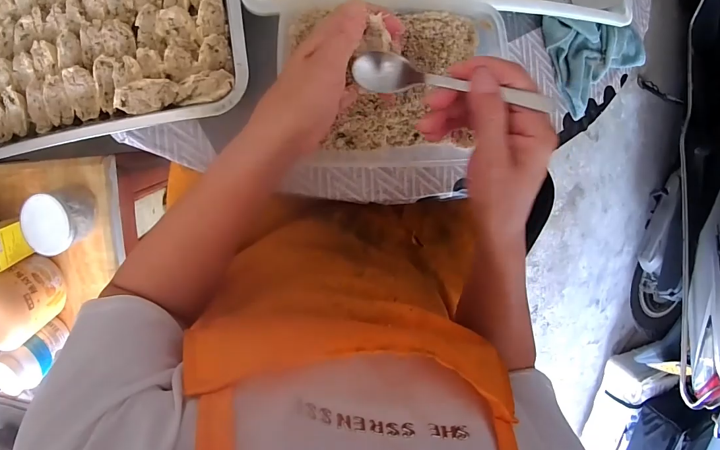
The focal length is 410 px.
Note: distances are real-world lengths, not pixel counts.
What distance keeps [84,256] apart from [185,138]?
0.301 m

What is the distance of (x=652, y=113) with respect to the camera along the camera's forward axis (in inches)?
47.73

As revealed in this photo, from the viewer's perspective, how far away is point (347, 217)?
1.551 ft

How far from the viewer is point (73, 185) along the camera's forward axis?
1.528 feet

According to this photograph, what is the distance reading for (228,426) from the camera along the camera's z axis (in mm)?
178

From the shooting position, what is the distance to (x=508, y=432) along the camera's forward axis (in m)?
0.232

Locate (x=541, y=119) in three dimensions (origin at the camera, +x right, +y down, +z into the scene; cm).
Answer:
(11.6, -6.3, 23.0)

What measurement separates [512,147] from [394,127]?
0.506ft

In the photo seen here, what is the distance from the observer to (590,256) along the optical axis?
1.294m

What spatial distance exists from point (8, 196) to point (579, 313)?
1.683 metres

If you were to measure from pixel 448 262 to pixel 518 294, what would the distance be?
165 millimetres

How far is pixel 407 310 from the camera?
0.345 metres

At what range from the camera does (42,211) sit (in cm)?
38.6

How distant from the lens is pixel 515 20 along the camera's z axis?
398 millimetres

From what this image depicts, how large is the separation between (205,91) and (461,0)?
256mm

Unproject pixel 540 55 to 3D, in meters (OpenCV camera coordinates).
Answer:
(0.222, -0.193, 0.416)

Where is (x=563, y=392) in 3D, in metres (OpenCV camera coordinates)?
(0.864, 0.685, 1.425)

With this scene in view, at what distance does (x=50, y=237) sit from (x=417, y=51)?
0.482 metres
